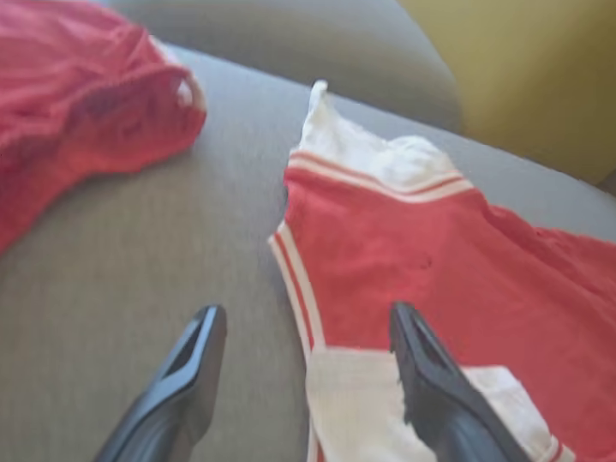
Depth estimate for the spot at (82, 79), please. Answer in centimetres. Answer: around 22.7 centimetres
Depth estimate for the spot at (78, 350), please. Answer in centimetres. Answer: around 15.2 centimetres
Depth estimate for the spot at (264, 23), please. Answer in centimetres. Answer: around 54.5 centimetres
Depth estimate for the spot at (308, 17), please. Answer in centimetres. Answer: around 59.1 centimetres
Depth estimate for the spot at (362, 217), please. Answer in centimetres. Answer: around 26.5 centimetres
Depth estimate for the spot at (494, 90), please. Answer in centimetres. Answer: around 74.8 centimetres
